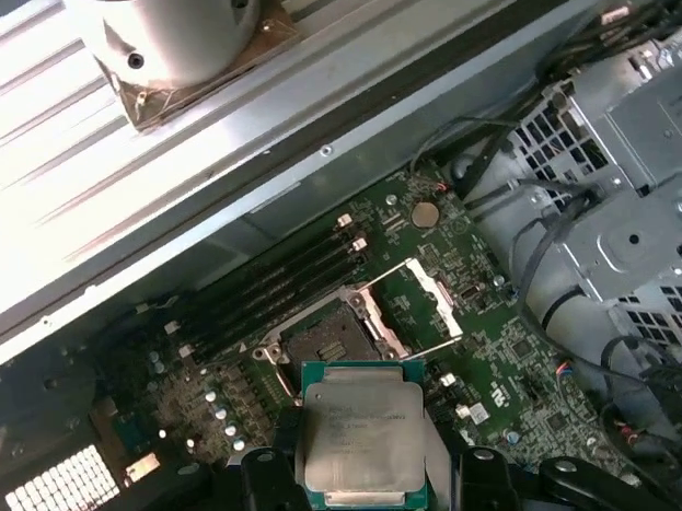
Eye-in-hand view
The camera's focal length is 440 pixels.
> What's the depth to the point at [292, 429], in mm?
Approx. 138 millimetres.
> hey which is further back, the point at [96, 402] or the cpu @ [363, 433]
The point at [96, 402].
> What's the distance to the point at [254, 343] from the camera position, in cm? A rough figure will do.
Approx. 32 centimetres.
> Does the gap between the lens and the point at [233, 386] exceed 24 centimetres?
Yes.
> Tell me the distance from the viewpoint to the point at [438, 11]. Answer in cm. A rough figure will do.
Approx. 37 centimetres.
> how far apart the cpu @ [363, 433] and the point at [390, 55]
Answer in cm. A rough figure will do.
Approx. 31 centimetres.
